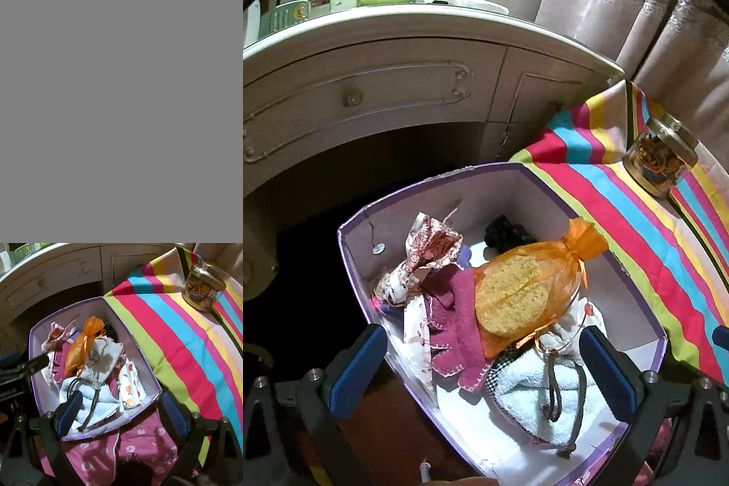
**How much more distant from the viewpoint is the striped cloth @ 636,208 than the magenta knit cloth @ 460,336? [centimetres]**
11.6cm.

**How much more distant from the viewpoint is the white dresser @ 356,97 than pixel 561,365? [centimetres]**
4.2cm.

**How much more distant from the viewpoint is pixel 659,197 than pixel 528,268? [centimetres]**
16.8cm.

